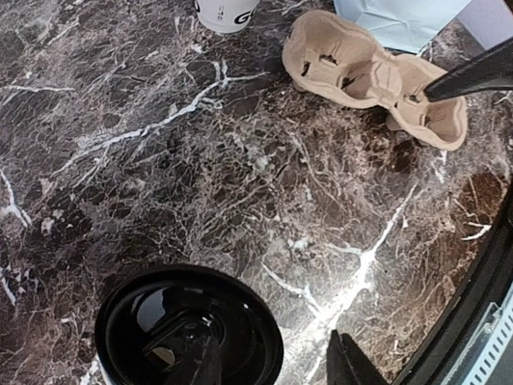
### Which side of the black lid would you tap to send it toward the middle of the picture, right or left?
Left.

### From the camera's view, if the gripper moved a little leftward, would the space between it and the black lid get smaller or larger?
Smaller.

